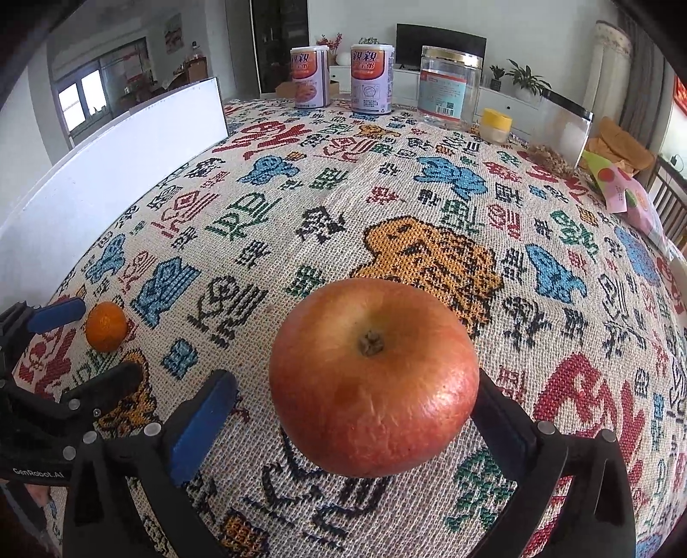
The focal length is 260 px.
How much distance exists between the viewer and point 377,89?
29.4cm

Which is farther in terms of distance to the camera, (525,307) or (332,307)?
(525,307)

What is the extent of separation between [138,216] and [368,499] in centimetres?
29.7

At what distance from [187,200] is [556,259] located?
0.318m

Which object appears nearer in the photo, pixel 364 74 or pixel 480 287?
pixel 480 287

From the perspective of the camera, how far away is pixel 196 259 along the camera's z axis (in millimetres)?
157

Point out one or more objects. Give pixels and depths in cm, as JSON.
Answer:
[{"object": "round red apple", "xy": [374, 377], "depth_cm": 6.8}]

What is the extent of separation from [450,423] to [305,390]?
0.043m

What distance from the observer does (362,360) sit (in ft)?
0.236

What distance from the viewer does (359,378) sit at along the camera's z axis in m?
0.068

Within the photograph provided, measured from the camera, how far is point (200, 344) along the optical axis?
12.0cm

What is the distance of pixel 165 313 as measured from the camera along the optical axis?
5.18 inches

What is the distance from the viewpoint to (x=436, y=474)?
3.32 inches

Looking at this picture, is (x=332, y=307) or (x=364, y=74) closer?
(x=332, y=307)

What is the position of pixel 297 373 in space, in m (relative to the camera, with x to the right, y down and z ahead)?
(-0.014, 0.022, 0.072)

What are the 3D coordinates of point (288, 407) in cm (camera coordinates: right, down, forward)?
(-1.7, 3.2, 7.1)

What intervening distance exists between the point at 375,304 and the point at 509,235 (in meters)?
0.146

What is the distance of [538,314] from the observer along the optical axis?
4.73 inches
